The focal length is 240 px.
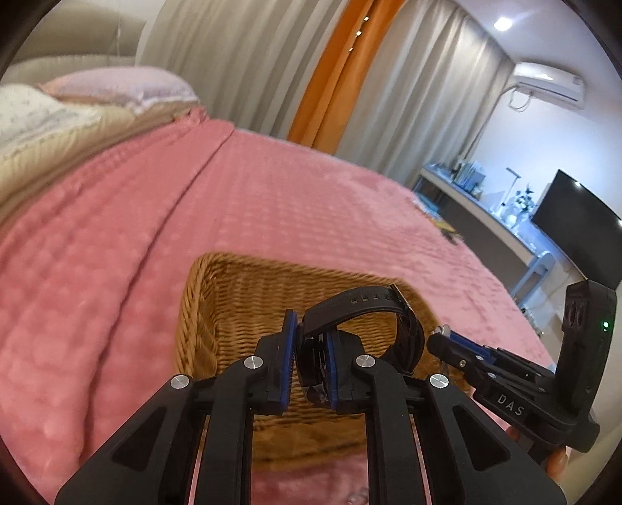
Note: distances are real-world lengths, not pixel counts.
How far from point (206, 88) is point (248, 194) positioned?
1529 mm

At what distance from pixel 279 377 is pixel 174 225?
1.068 ft

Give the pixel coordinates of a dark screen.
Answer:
(575, 229)

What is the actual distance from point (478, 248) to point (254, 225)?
1.839 meters

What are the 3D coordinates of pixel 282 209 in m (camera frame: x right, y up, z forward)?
(-0.058, 0.097, 0.487)

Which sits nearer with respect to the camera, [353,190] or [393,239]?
[393,239]

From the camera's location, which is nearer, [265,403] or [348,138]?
[265,403]

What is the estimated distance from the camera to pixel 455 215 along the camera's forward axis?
1.908m

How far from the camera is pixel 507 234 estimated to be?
44.47 inches

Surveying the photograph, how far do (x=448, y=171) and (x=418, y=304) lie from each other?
2.157 metres

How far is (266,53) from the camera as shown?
1.231m

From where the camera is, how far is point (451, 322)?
0.386m

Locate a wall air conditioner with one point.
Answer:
(548,84)

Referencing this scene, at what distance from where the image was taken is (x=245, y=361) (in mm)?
79

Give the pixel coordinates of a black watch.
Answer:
[362, 311]

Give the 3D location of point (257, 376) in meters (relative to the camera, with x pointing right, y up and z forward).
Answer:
(-0.018, -0.040, 0.072)

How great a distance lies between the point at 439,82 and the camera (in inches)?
58.67

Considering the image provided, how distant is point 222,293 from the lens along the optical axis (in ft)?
0.762

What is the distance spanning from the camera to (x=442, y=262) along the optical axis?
0.612m

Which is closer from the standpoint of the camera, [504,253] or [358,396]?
[358,396]
